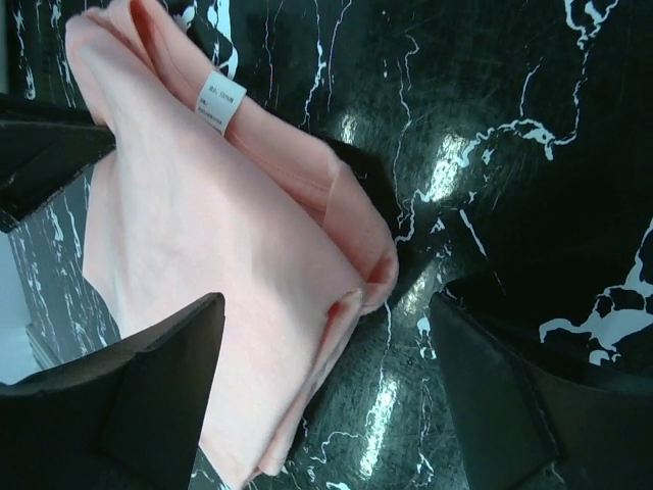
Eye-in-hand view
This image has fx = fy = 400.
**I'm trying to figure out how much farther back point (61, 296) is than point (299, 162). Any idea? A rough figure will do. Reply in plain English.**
The depth gap between point (299, 162) and the farther point (61, 296) is 34 cm.

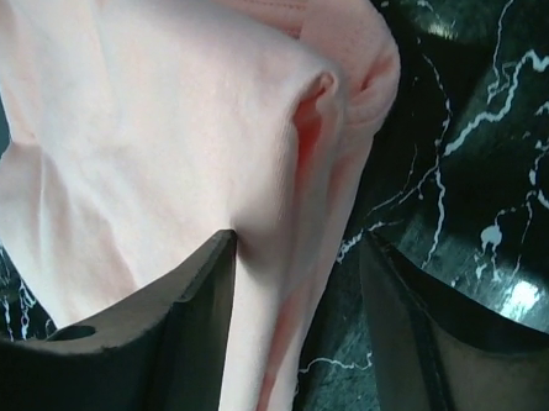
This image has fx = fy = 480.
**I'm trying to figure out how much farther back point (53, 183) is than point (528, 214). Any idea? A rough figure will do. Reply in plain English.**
The depth gap between point (528, 214) and the farther point (53, 183) is 11 cm.

